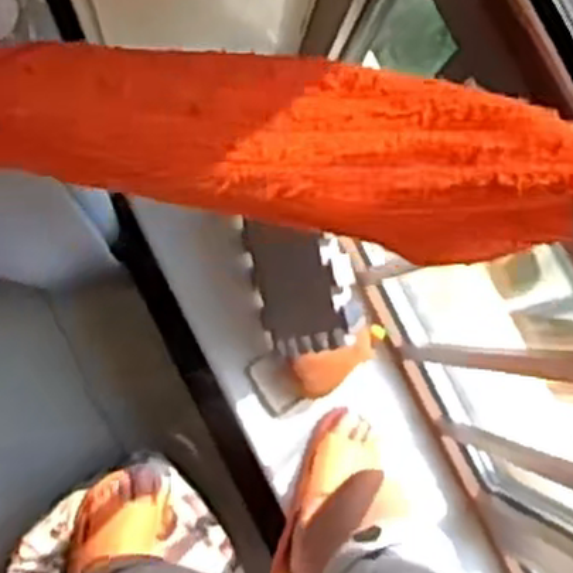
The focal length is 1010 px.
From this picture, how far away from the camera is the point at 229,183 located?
377mm

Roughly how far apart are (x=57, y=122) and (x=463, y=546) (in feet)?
3.955

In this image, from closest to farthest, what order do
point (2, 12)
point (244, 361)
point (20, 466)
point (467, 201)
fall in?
point (467, 201) < point (2, 12) < point (244, 361) < point (20, 466)

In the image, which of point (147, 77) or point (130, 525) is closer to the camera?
point (147, 77)

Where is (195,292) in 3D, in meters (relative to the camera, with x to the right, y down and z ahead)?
(-0.126, 0.007, 1.415)

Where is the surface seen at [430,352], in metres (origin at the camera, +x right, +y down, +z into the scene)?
(0.202, 0.092, 1.418)

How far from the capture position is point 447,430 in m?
1.443

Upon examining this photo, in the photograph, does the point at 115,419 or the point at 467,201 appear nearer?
the point at 467,201

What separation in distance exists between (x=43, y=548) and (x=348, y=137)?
121.5 centimetres

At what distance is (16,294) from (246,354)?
0.537 metres

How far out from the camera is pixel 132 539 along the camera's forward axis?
1.431m

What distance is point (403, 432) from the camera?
1429 mm

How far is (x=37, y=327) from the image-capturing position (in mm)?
1773

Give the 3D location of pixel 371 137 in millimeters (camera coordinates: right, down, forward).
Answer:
(32, -56, 376)

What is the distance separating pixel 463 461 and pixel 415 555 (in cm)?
14.4

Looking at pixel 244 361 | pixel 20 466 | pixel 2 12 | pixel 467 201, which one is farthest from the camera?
pixel 20 466

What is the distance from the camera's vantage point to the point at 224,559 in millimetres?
1487

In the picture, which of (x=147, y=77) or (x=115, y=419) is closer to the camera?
(x=147, y=77)

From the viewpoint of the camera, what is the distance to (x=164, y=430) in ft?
7.108

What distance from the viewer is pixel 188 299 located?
142.3 centimetres

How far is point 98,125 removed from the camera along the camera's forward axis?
1.216 feet

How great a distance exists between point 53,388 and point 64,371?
0.036 meters

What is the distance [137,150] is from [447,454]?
1.135 metres
